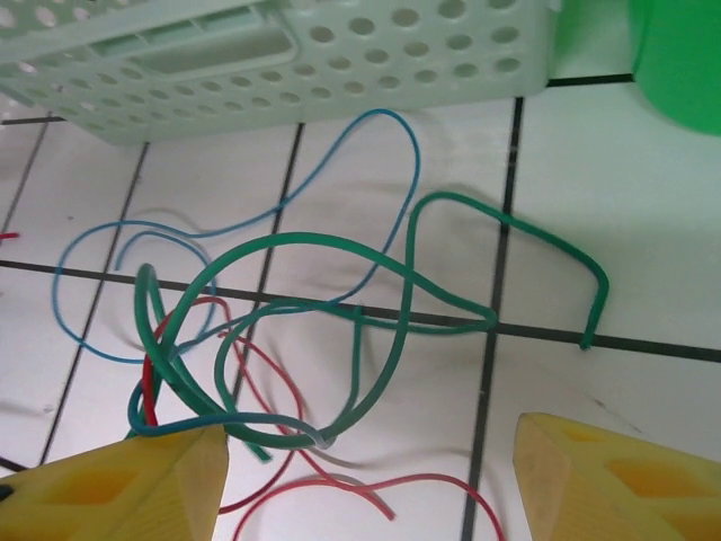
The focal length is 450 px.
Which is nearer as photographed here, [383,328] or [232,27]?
[232,27]

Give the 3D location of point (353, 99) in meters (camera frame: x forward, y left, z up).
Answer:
(0.187, 0.003, 0.074)

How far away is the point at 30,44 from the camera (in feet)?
0.53

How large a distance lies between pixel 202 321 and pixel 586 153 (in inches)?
6.80

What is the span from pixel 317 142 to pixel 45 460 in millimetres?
200

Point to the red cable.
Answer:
[148,383]

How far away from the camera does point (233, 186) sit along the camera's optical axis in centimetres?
21.8

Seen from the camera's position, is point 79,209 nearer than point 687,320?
No

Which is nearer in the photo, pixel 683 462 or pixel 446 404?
pixel 683 462

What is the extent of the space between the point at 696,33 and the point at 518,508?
0.14m

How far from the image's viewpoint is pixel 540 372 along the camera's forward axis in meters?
0.15

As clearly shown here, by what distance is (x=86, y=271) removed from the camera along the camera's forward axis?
239 millimetres

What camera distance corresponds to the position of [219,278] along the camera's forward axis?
205mm

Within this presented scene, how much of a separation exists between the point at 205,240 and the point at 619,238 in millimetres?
175

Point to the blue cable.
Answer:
[389, 113]

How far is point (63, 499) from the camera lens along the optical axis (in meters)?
0.07

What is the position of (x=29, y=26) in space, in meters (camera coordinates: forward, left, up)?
(0.217, 0.163, 0.122)

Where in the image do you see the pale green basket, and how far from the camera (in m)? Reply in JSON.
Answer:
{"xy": [338, 45], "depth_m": 0.155}

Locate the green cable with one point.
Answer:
[473,201]

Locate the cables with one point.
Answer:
(358, 349)

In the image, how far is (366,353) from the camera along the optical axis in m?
0.17

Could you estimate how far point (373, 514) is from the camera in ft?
0.50
